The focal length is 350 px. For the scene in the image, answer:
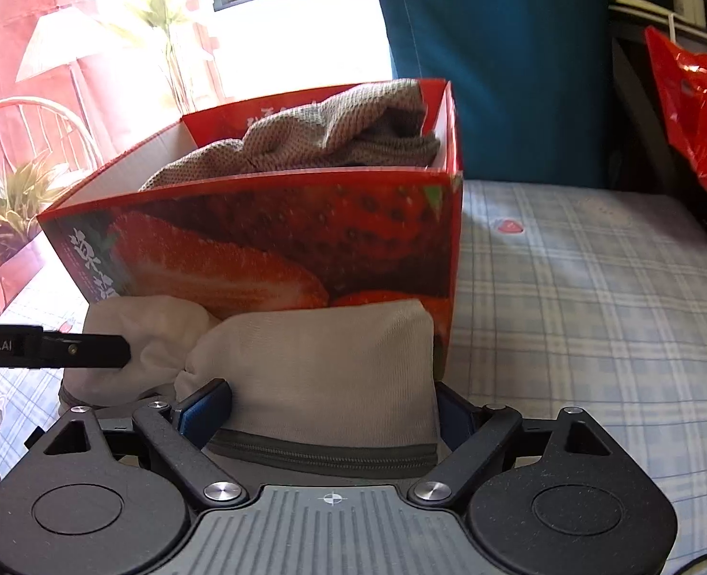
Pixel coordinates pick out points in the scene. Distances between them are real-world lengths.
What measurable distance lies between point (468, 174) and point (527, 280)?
0.215 m

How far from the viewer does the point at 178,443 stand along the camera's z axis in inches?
2.64

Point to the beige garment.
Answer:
[326, 366]

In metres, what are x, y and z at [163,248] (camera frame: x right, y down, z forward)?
(-0.105, -0.022, 0.178)

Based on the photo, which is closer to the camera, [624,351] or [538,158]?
[624,351]

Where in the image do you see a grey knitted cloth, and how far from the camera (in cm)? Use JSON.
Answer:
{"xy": [321, 131], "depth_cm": 21.5}

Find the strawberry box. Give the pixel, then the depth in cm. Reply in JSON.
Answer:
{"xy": [269, 237], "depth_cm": 15.4}

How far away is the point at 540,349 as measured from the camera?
205 mm

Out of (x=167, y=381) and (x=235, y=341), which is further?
(x=167, y=381)

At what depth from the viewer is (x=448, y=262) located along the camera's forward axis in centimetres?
14.2

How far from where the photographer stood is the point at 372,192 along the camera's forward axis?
5.04 inches

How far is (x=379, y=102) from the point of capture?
0.179 metres

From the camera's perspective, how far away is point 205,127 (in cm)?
35.7

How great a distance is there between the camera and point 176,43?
627mm

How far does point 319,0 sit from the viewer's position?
1407 mm

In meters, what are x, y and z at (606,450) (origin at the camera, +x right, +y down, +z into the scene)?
(0.062, 0.038, 0.064)

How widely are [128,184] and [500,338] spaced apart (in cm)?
34.7

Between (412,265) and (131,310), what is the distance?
0.525ft

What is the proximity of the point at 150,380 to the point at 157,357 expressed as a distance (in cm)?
1.4

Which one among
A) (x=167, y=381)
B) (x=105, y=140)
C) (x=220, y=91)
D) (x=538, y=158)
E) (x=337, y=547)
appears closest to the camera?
(x=337, y=547)
